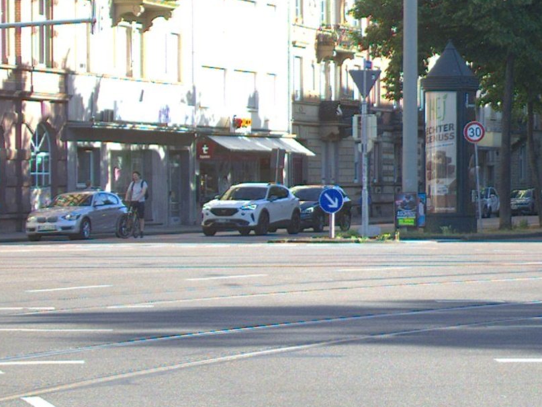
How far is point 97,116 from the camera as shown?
7763 cm

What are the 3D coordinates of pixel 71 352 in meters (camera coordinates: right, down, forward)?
(-1.51, 1.12, 17.54)

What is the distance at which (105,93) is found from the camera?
257 feet

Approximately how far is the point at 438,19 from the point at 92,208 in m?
11.7

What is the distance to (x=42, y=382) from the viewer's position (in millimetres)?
15082

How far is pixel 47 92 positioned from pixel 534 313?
53.3 metres

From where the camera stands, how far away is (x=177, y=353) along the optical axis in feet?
57.5

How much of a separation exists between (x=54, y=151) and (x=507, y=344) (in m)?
57.6

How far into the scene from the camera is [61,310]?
22.8m

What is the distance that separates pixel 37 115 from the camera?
243ft

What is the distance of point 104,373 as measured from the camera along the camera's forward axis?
1561 cm

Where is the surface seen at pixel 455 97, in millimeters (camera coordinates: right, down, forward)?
(5208, -2985, 65039)

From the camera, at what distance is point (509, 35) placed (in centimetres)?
6935

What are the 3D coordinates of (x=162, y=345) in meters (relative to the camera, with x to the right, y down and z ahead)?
(-0.85, 1.11, 18.25)

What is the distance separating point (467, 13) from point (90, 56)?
15.0 m

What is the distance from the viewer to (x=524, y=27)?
6718 centimetres
